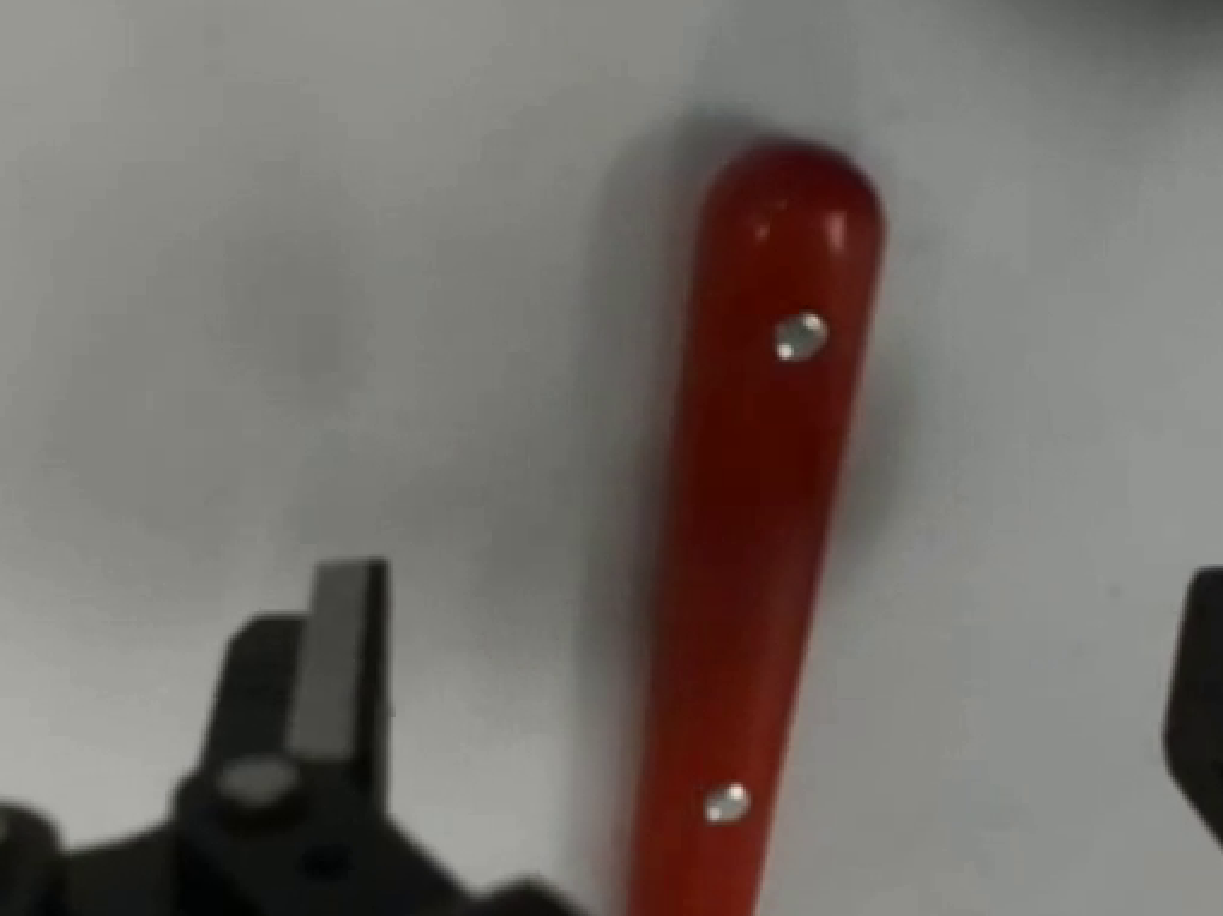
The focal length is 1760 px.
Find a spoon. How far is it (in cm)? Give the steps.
Position in the image: (754, 545)
Edge pixels: (654, 567), (818, 592)
Size in pixels = sqrt((818 - 654)^2 + (592 - 567)^2) = 166 px
Actual size: about 1.7 cm
Depth = focal length * actual size / size in pixels = 1760 * 1.7 / 166 = 18.0 cm
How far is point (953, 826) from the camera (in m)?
0.200
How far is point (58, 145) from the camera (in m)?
0.159
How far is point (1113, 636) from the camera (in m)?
0.194
